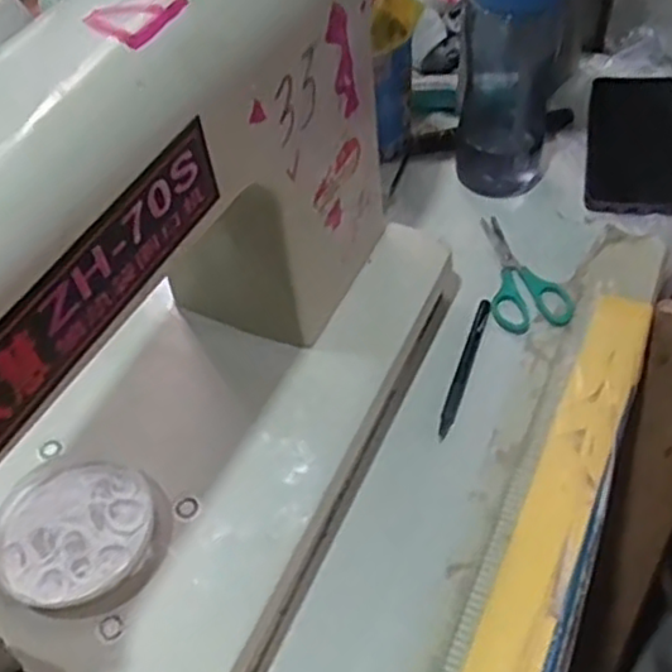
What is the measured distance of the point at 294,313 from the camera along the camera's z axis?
1.624ft

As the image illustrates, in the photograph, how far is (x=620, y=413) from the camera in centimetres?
52.9

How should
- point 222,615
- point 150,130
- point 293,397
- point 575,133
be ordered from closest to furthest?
1. point 150,130
2. point 222,615
3. point 293,397
4. point 575,133

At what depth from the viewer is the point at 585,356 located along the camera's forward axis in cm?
55.6

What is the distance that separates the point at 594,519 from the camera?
48.8cm

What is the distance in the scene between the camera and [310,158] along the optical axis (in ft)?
1.435

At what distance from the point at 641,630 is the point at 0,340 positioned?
2.680 ft

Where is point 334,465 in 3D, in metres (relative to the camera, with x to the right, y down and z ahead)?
(-0.001, 0.077, 0.463)

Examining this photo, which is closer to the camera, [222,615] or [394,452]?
[222,615]

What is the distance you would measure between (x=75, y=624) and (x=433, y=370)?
0.284m

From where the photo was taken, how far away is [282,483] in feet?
1.508

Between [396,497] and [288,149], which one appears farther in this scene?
[396,497]

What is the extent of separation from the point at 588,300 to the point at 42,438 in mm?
400

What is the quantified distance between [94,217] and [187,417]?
0.723 ft

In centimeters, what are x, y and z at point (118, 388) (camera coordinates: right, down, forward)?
(-14.1, 3.4, 50.9)

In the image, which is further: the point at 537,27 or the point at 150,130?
the point at 537,27

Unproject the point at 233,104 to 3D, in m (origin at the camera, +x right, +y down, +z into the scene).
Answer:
(-0.046, -0.104, 0.355)

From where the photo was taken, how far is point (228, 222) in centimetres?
45.2

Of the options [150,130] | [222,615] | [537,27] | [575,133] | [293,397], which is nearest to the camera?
[150,130]

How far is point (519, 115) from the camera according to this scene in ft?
2.141

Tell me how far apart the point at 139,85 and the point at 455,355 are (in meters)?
0.322

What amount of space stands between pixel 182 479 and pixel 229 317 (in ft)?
0.379

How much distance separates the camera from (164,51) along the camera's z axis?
31.8 cm
